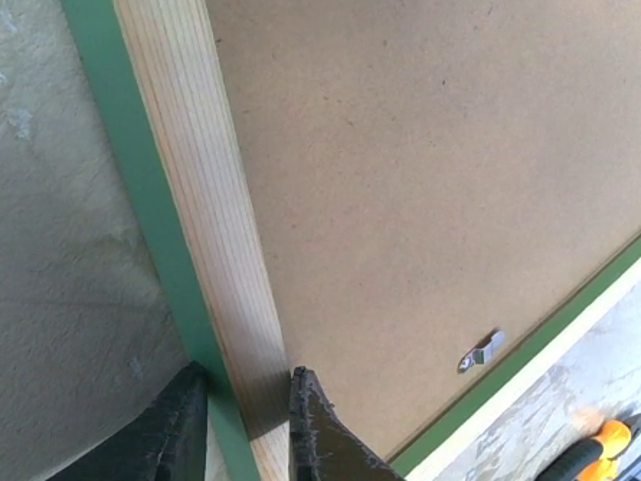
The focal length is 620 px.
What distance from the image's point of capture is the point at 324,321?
6.54 inches

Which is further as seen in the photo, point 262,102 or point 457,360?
point 457,360

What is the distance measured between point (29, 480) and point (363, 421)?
102mm

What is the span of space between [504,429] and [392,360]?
5.25 inches

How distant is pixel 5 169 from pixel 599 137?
206mm

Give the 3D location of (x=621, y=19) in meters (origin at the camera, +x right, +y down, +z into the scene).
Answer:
(0.099, -0.073, 0.215)

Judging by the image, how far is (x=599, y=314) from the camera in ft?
0.919

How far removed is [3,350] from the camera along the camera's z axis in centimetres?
11.2

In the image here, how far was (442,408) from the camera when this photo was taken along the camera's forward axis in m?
0.223

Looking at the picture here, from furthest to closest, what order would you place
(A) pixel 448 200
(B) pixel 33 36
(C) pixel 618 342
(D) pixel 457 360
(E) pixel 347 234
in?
(C) pixel 618 342, (D) pixel 457 360, (A) pixel 448 200, (E) pixel 347 234, (B) pixel 33 36

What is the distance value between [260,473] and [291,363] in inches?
3.16

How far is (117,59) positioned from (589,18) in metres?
0.158

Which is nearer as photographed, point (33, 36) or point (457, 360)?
point (33, 36)

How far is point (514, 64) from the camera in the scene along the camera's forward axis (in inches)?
7.16

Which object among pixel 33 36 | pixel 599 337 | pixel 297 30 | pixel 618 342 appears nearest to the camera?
pixel 33 36

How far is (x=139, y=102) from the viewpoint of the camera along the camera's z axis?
10.6 centimetres

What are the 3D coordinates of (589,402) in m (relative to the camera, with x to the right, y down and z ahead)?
(0.160, 0.097, 0.374)

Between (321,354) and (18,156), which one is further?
(321,354)

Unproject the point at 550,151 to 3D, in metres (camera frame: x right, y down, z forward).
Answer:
(0.077, -0.029, 0.214)

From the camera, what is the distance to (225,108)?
115mm

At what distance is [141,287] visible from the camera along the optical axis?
129mm

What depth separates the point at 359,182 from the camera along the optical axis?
156 millimetres
